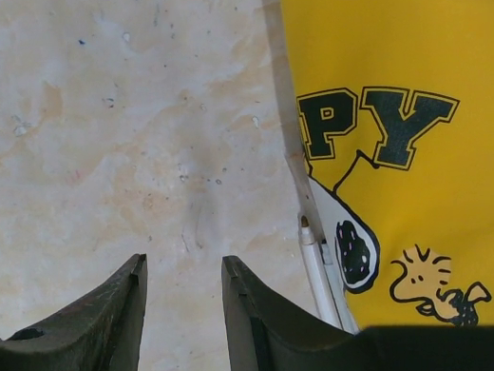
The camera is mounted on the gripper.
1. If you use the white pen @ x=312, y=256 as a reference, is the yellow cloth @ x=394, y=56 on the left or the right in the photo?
right
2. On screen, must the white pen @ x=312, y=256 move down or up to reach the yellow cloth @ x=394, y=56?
up
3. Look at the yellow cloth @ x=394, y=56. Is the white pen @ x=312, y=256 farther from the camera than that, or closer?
farther
